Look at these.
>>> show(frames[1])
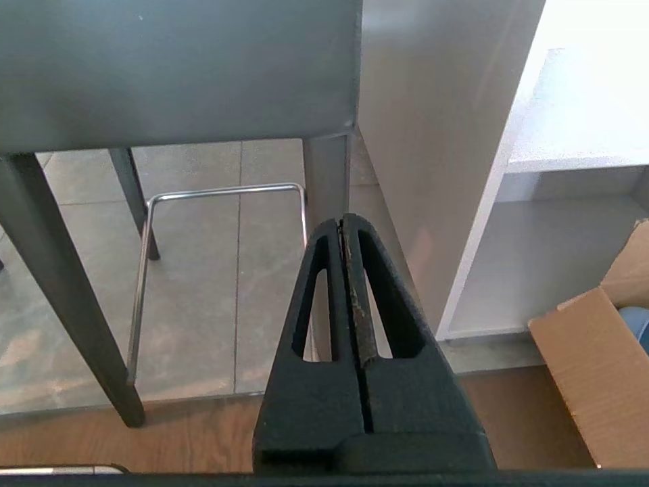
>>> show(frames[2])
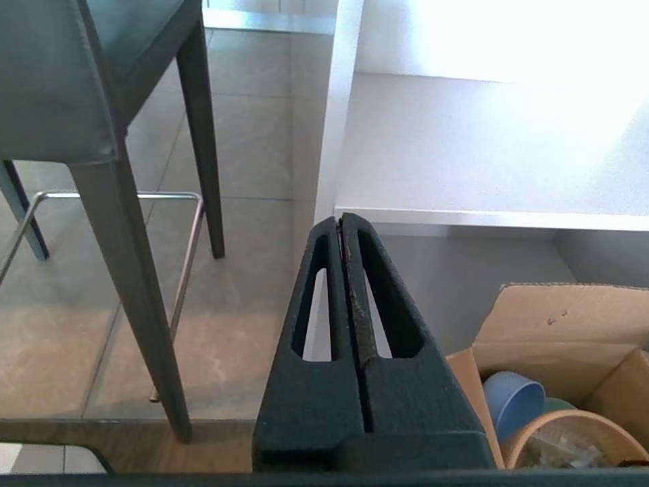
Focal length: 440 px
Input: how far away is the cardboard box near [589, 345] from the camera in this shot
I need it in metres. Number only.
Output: 0.624
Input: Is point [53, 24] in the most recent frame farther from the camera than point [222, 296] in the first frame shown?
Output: Nope
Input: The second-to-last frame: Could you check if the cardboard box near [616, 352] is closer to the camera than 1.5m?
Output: Yep
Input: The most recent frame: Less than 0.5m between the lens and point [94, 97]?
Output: Yep
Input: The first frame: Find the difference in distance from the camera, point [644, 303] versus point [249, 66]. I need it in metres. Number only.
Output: 0.369
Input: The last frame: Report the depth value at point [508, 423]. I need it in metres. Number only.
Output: 0.612
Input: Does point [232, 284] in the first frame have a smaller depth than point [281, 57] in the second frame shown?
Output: Yep
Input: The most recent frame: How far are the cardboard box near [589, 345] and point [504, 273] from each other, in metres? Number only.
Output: 0.242
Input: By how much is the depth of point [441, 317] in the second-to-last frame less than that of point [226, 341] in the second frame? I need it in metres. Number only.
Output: 0.127
